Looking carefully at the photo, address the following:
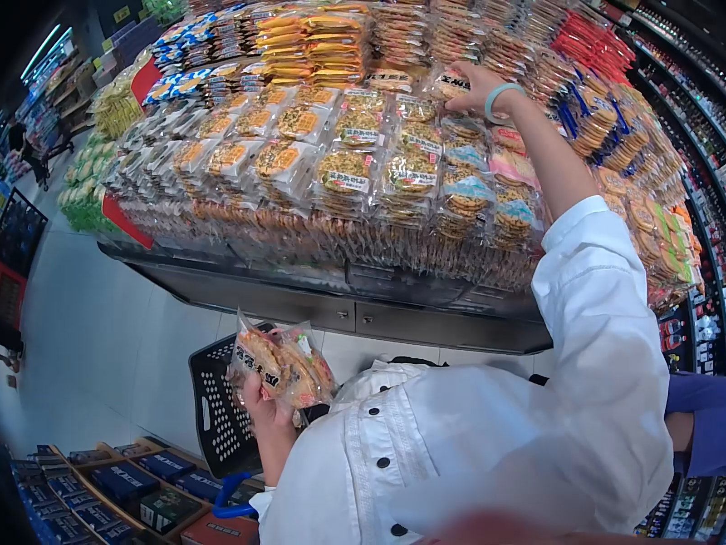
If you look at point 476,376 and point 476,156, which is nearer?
point 476,376

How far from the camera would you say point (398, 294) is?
0.749m

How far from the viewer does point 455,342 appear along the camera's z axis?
1.282 m

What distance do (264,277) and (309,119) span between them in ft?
1.764

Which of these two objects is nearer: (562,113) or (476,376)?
(476,376)

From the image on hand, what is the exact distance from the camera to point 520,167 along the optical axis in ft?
1.304

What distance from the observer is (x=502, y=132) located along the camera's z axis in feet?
1.395

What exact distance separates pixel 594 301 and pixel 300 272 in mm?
668

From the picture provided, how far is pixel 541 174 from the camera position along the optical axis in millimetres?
278

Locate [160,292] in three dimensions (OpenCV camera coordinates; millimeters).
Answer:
(-1181, 93, 1314)

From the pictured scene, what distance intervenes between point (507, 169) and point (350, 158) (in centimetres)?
25.4

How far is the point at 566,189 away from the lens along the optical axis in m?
0.250

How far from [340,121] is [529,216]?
1.089 feet

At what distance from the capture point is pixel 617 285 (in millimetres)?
171

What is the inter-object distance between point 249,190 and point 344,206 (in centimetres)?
16.2

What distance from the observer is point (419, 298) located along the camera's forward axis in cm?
74.6

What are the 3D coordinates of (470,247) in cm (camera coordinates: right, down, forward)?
(19.1, -4.6, 47.4)

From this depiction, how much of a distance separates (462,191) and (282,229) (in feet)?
1.048

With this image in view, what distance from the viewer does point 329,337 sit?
4.772 feet

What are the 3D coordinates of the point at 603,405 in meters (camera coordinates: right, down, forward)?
(0.168, 0.092, 0.126)
